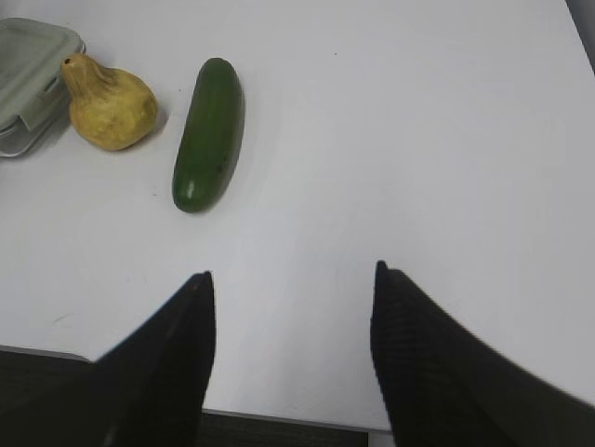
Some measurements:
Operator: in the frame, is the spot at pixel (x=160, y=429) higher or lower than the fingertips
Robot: lower
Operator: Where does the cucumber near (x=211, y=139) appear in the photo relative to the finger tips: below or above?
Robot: above
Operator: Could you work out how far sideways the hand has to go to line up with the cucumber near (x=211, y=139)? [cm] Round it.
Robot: 7 cm left
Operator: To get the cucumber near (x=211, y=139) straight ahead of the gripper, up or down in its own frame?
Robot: down
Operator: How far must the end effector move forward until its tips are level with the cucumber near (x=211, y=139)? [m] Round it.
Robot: 0.29 m
